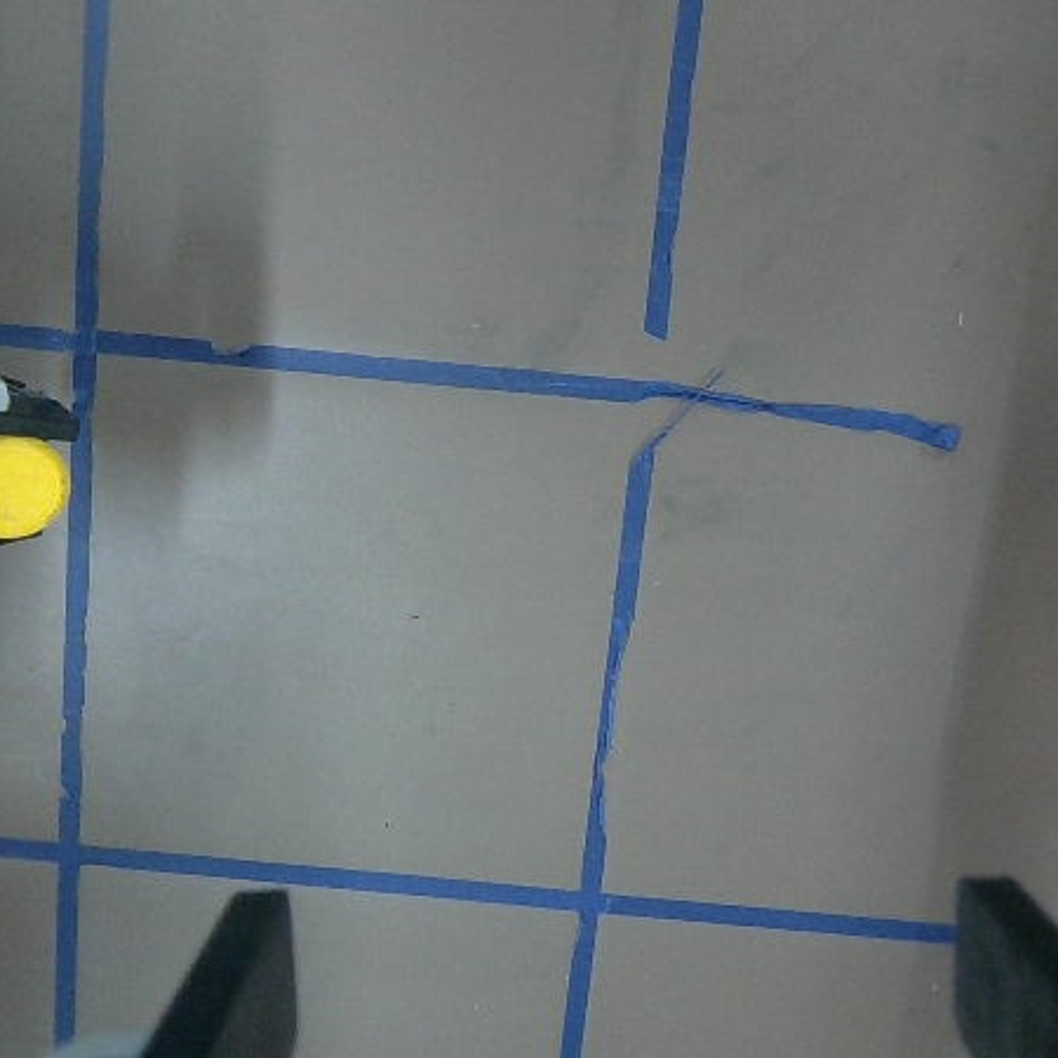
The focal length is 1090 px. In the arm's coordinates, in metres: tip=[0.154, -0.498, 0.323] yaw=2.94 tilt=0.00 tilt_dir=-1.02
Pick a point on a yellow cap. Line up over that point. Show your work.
Yellow cap: pixel (5, 483)
Spot straight below the gripper: (571, 572)
Error right in the picture ≈ -0.190 m
Error up in the picture ≈ 0.053 m
Picture right, in the arm's axes = (cos(yaw), sin(yaw)) = (cos(2.94), sin(2.94)) = (-0.980, 0.200)
Picture up, in the arm's axes = (-sin(yaw), cos(yaw)) = (-0.200, -0.980)
Move = error right * picture right + error up * picture up = -0.190 * (-0.980, 0.200) + 0.053 * (-0.200, -0.980) = (0.176, -0.090) m
Target = tip + move = (0.154, -0.498) + (0.176, -0.090) = (0.330, -0.588) m
Length of the move = sqrt(0.176^2 + (-0.090)^2) = 0.198 m
Lined up before the move (within 0.02 m)? 0.198 >= 0.02, so no
